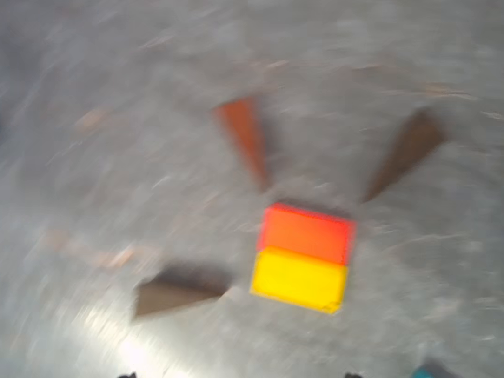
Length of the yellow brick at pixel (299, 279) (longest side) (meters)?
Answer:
0.061m
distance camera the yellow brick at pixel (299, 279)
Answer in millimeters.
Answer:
215mm
